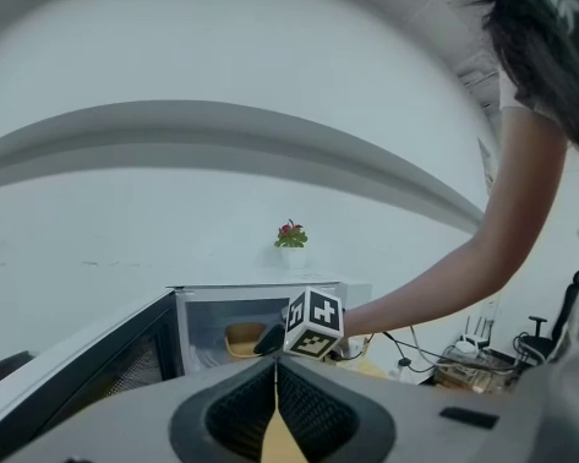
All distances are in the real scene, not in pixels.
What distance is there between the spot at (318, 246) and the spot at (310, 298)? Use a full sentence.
The 3D distance between the spot at (318, 246) and the spot at (310, 298) comes to 51.5 cm.
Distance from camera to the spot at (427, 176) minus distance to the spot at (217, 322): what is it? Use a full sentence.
The depth of the spot at (427, 176) minus the depth of the spot at (217, 322) comes out to 34.3 cm.
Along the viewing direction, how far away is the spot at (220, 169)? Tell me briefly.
The spot at (220, 169) sits 64.6 cm from the camera.
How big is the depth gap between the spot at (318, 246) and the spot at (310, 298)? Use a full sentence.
The depth gap between the spot at (310, 298) and the farther spot at (318, 246) is 50.6 cm.
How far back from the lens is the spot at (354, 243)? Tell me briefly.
The spot at (354, 243) sits 82.7 cm from the camera.
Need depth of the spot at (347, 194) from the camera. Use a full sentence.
The distance from the camera to the spot at (347, 194) is 83.1 cm.
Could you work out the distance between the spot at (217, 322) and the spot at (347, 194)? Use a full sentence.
Going straight from the spot at (217, 322) to the spot at (347, 194) covers 74.8 cm.
